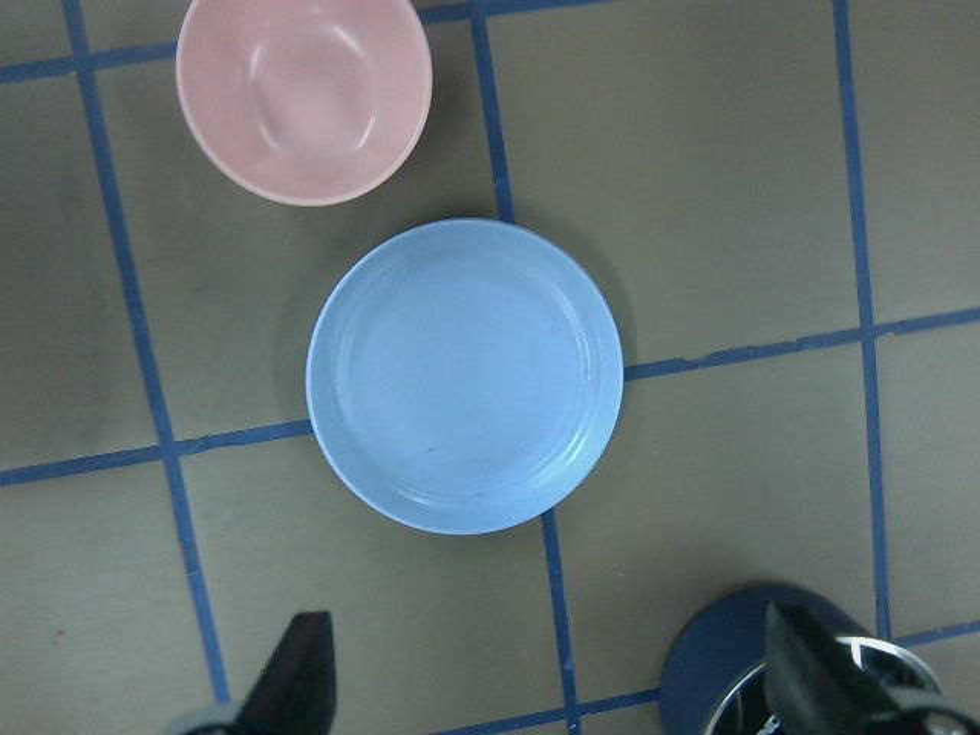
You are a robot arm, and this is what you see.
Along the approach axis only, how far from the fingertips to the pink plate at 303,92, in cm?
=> about 29.3 cm
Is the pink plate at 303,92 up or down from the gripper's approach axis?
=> up
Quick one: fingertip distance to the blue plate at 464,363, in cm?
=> about 31.6 cm
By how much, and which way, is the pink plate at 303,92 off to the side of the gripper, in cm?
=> 12.7 cm left
